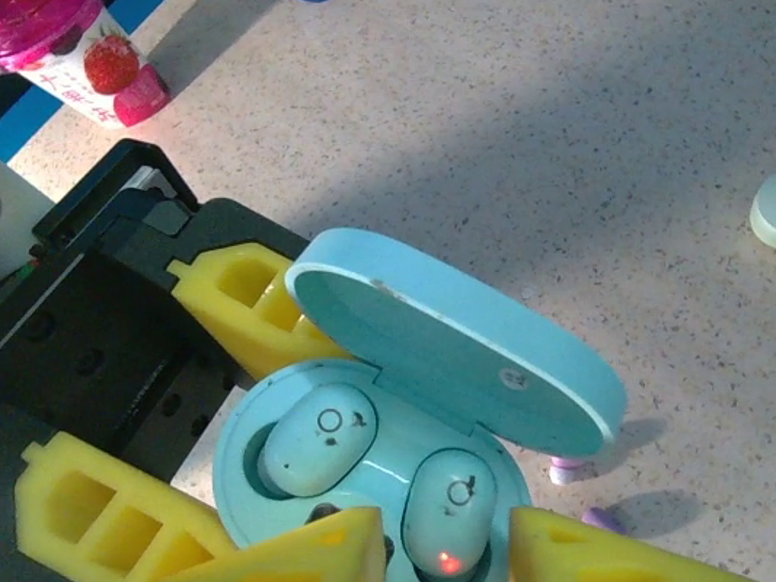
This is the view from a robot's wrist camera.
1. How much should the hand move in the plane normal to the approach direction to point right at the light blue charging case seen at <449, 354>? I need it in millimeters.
Move the gripper 1 millimeter to the right and 24 millimeters up.
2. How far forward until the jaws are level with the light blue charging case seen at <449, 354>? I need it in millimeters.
That'd be 19 millimeters.
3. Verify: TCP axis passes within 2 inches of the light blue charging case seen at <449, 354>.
yes
